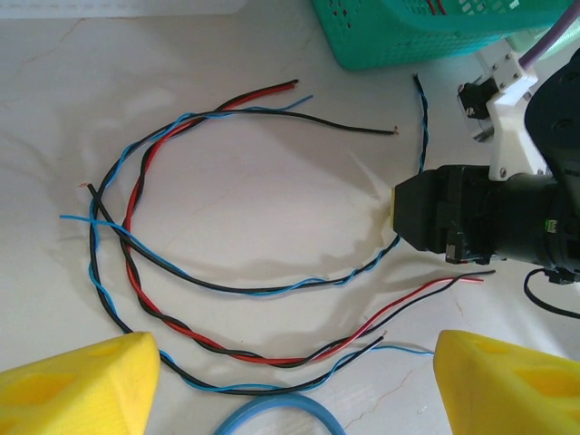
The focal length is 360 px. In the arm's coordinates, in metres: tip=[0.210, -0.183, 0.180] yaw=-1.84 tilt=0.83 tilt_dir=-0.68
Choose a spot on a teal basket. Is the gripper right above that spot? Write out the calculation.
Teal basket: at (372, 33)
Going straight down, the gripper lands at: (200, 336)
Error right in the image ≈ 0.109 m
Error up in the image ≈ 0.227 m
Image right, in the arm's axes = (cos(yaw), sin(yaw)) = (cos(-1.84), sin(-1.84)) = (-0.266, -0.964)
Image up, in the arm's axes = (-sin(yaw), cos(yaw)) = (0.964, -0.266)
Move = error right · image right + error up · image up = 0.109 · (-0.266, -0.964) + 0.227 · (0.964, -0.266) = (0.190, -0.165) m
New position = tip + move = (0.210, -0.183) + (0.190, -0.165) = (0.400, -0.348) m
Length of the move = √(0.190² + (-0.165)²) = 0.252 m
Lined up (within 0.02 m)? 0.252 ≥ 0.02, so no
